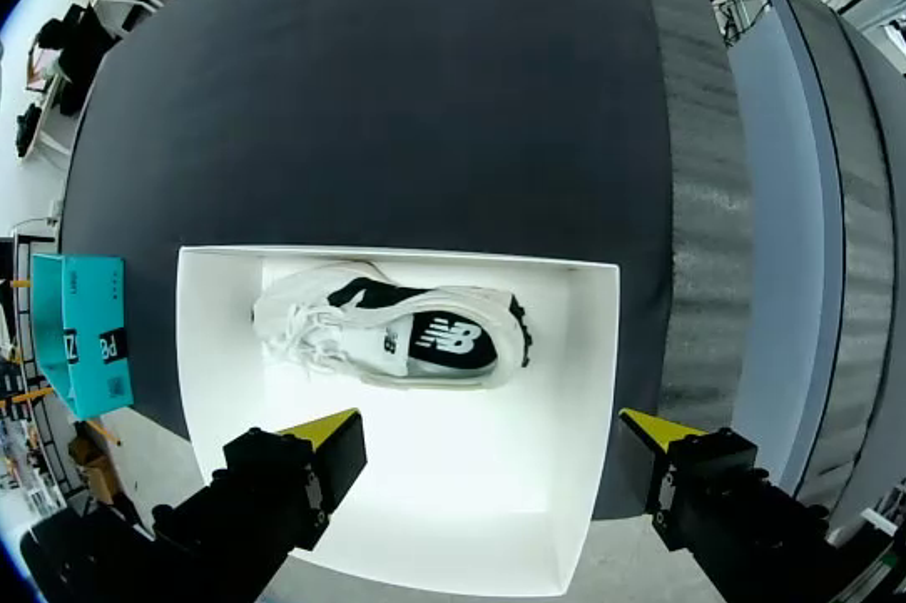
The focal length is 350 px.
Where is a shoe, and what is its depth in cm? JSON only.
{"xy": [336, 319], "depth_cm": 28.8}
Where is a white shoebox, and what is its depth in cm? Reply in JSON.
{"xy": [470, 500], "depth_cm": 36.6}
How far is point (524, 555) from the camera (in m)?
0.294
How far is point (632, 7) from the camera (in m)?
0.353
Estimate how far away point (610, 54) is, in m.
0.356
